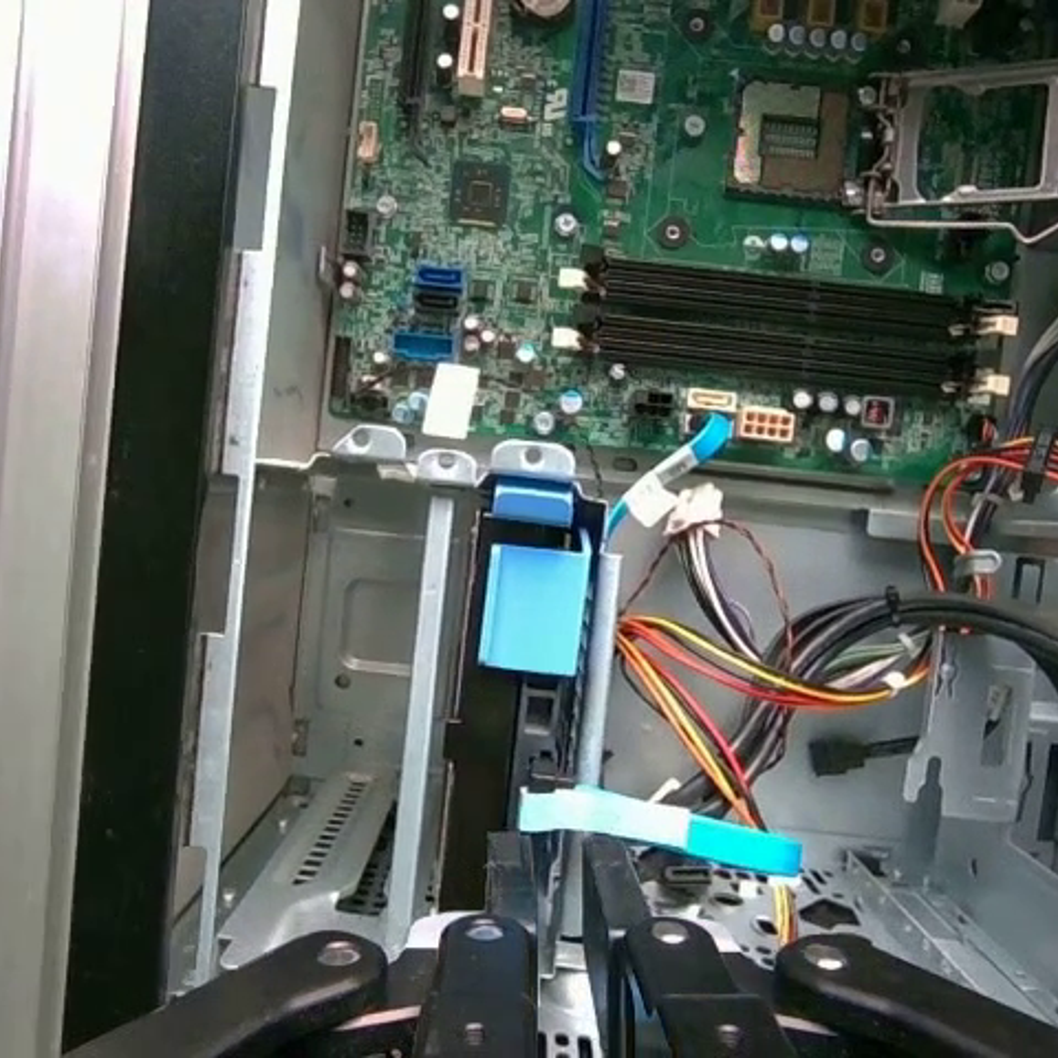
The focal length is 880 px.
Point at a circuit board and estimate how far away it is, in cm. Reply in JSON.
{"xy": [486, 188], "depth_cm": 32.1}
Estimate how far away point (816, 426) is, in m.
0.321
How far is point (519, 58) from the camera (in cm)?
32.0
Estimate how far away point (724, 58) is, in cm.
31.8
